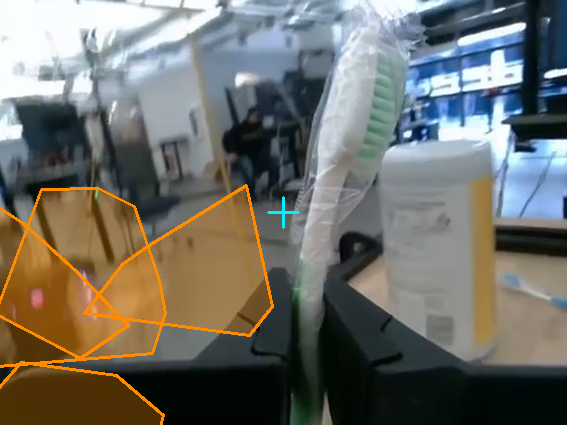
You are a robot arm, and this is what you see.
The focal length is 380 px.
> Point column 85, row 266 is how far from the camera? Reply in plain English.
The camera is 2.18m from point column 85, row 266.
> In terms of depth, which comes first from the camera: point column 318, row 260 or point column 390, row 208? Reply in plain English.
The nearer one is point column 318, row 260.
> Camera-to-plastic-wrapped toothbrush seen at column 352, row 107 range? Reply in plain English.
Roughly 0.10m from the viewpoint.
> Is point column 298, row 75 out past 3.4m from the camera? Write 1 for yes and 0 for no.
1
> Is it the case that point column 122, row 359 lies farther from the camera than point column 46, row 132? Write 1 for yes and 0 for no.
0
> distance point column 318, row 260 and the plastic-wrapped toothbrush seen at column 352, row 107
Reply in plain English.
Around 0.04m.
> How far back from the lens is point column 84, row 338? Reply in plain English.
It's 2.17m away.
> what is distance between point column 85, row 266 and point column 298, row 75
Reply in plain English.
Close to 3.74m.
